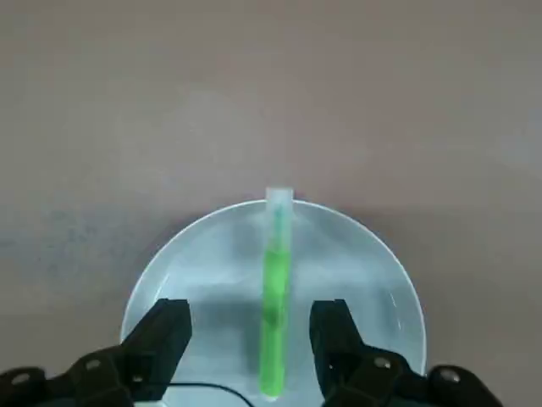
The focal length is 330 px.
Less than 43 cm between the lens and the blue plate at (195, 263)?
yep
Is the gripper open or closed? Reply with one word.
Open
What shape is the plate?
Round, like a circle
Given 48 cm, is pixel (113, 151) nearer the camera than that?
yep
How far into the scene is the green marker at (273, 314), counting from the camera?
20.0 cm
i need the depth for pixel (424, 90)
21.6 cm
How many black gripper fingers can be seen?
There are two black gripper fingers.
